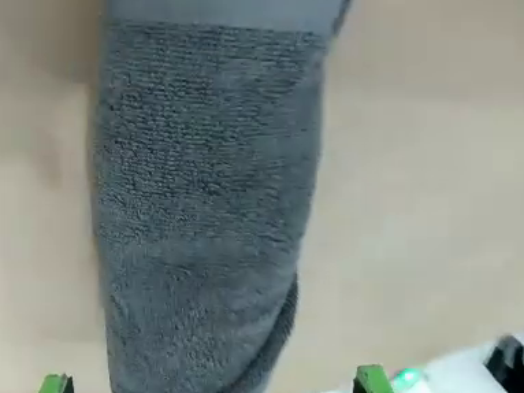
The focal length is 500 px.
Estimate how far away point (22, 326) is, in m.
0.237
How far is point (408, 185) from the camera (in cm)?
28.9
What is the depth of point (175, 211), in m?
0.165
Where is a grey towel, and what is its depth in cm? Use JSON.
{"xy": [201, 182], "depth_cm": 15.9}
